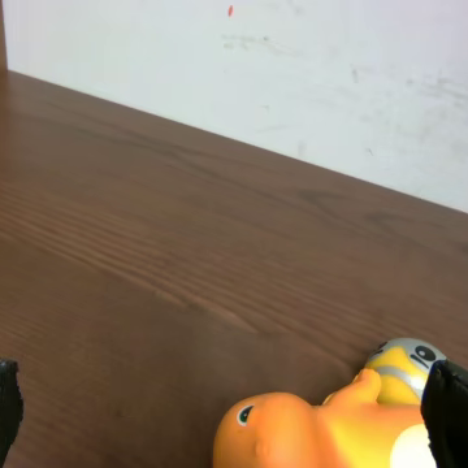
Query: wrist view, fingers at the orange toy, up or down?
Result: down
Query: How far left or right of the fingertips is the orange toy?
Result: 0.031 m right
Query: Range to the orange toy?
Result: 0.196 m
